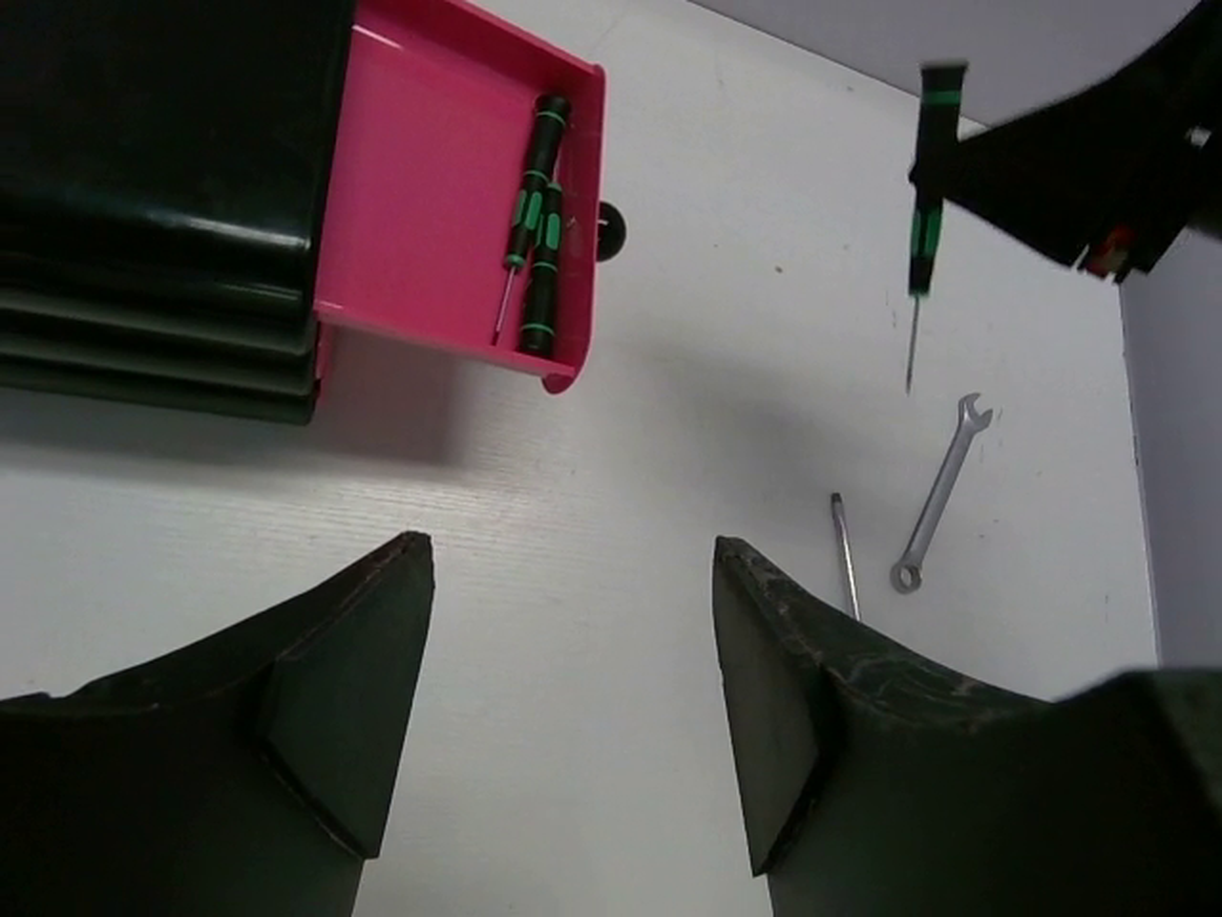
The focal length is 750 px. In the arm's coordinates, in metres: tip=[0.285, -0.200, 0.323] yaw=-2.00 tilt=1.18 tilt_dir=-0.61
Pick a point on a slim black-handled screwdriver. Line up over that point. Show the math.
Slim black-handled screwdriver: at (537, 335)
Where the gripper would land: (376, 624)
Offset right in the picture ≈ 0.047 m
Offset up in the picture ≈ 0.127 m
Picture right, in the arm's axes = (cos(yaw), sin(yaw)) = (cos(-2.00), sin(-2.00)) = (-0.416, -0.909)
Picture up, in the arm's axes = (-sin(yaw), cos(yaw)) = (0.909, -0.416)
Move = offset right × picture right + offset up × picture up = 0.047 × (-0.416, -0.909) + 0.127 × (0.909, -0.416) = (0.096, -0.096) m
New position = tip + move = (0.285, -0.200) + (0.096, -0.096) = (0.381, -0.296) m
Length of the move = √(0.096² + (-0.096)²) = 0.136 m
Already lined up (within 0.02 m)? 0.136 ≥ 0.02, so no
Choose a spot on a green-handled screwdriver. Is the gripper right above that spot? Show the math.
Green-handled screwdriver: at (548, 106)
Where the gripper would land: (376, 624)
Offset right in the picture ≈ 0.049 m
Offset up in the picture ≈ 0.255 m
Picture right, in the arm's axes = (cos(yaw), sin(yaw)) = (cos(-2.00), sin(-2.00)) = (-0.416, -0.909)
Picture up, in the arm's axes = (-sin(yaw), cos(yaw)) = (0.909, -0.416)
Move = offset right × picture right + offset up × picture up = 0.049 × (-0.416, -0.909) + 0.255 × (0.909, -0.416) = (0.211, -0.151) m
New position = tip + move = (0.285, -0.200) + (0.211, -0.151) = (0.496, -0.351) m
Length of the move = √(0.211² + (-0.151)²) = 0.259 m
Lined up (within 0.02 m)? 0.259 ≥ 0.02, so no
